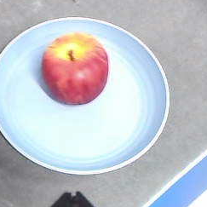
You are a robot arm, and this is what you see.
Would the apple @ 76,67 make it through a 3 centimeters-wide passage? No
